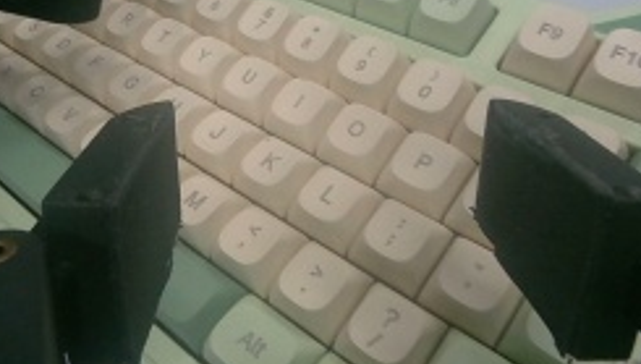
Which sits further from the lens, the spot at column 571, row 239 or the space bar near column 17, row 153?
the space bar near column 17, row 153
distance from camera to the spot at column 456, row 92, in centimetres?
14.1 centimetres or so.
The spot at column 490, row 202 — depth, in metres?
Looks like 0.092 metres.
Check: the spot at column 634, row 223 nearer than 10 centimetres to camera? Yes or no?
yes
